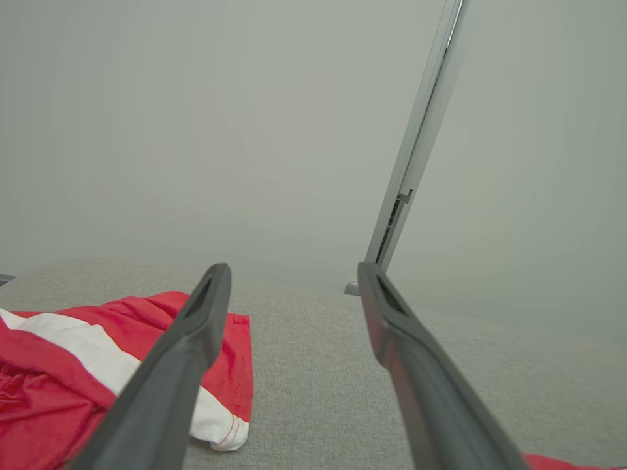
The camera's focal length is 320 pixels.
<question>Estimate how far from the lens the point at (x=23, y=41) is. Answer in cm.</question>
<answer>It's about 60.5cm away.</answer>
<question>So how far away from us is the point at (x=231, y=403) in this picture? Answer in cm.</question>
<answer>Roughly 22.9cm.</answer>
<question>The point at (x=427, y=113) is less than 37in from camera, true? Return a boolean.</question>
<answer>True</answer>
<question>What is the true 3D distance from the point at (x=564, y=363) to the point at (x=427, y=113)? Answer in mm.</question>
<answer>~539mm</answer>
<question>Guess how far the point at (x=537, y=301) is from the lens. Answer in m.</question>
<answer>0.874m from the camera.</answer>
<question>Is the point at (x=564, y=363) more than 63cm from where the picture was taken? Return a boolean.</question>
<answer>False</answer>
